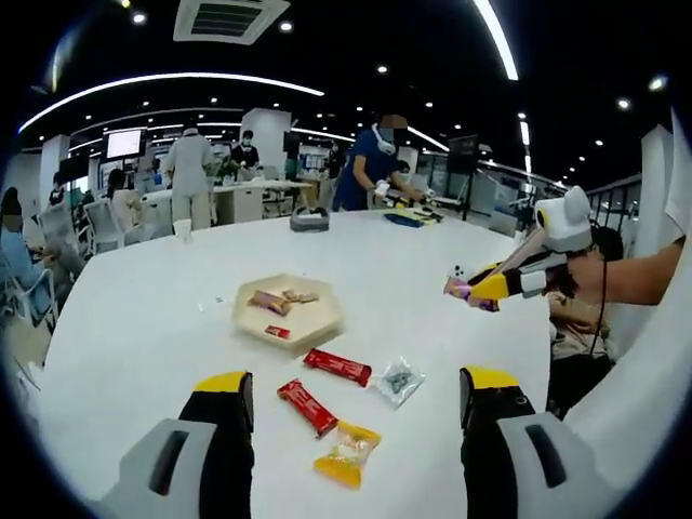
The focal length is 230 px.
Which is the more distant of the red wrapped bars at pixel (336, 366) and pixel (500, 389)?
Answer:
It's the red wrapped bars at pixel (336, 366).
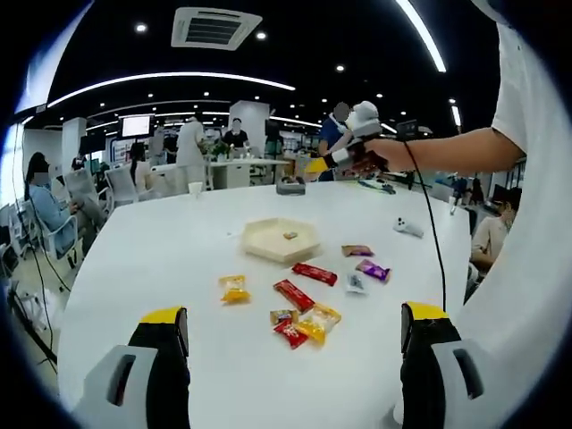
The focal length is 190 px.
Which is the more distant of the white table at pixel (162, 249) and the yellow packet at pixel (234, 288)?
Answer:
It's the white table.
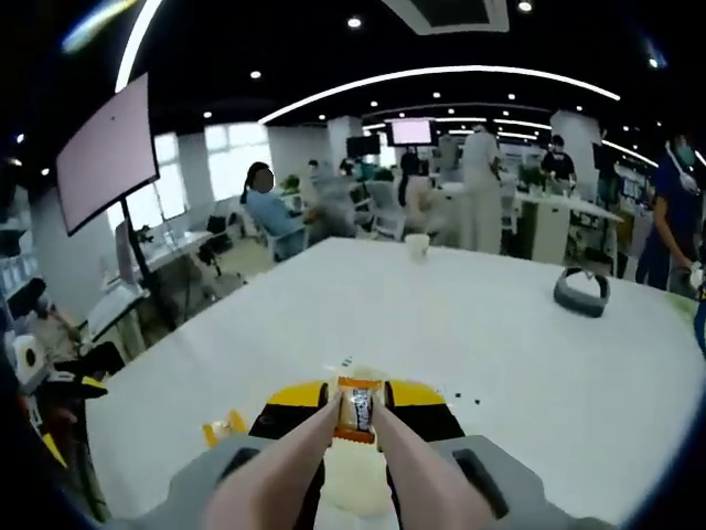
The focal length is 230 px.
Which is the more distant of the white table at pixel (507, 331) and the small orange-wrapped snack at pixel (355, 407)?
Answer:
It's the white table.
